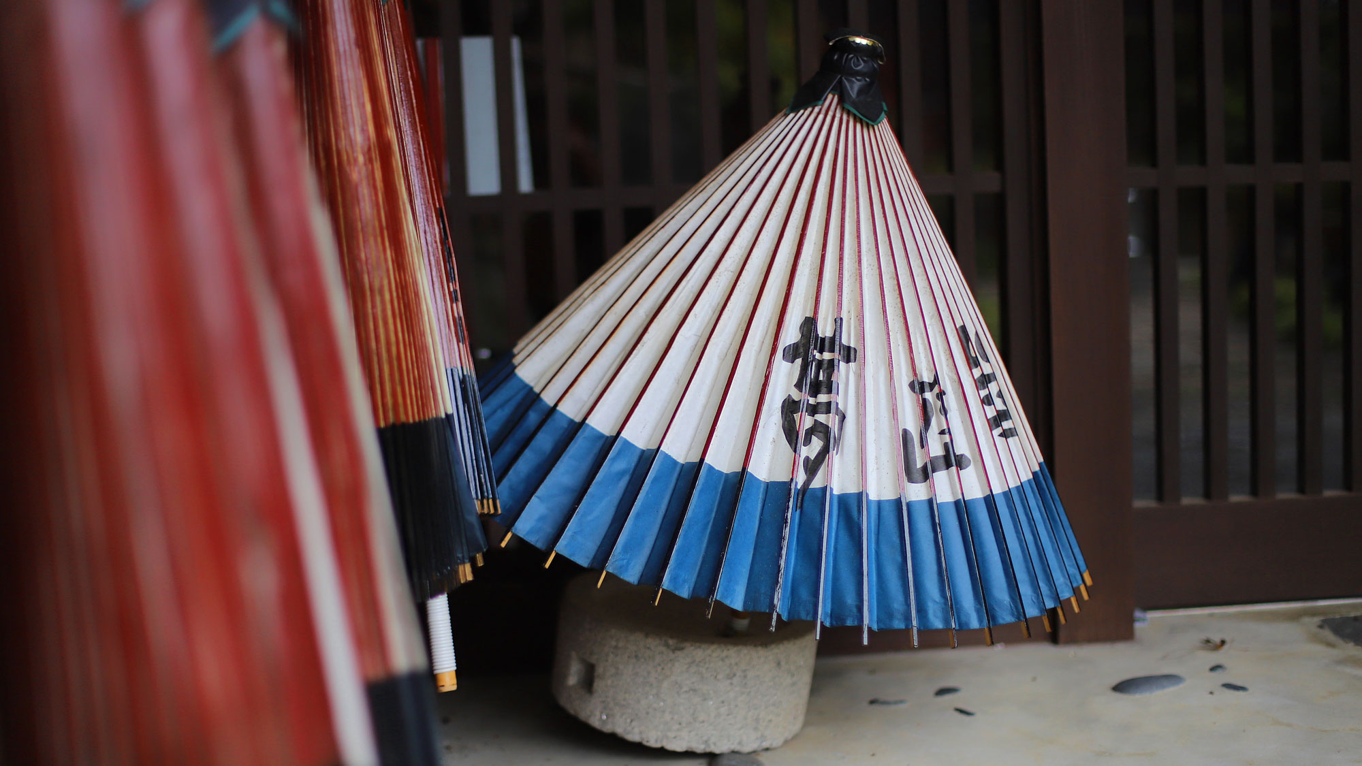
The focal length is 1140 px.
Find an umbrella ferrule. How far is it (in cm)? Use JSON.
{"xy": [847, 77], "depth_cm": 122.4}
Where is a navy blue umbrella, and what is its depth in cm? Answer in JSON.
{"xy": [788, 395], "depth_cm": 110.0}
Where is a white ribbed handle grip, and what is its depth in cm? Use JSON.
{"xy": [441, 642], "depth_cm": 94.7}
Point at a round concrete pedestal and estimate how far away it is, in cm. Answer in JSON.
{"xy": [678, 671], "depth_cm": 128.7}
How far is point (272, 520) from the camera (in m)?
0.493
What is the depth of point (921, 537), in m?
1.086
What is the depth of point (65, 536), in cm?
51.1
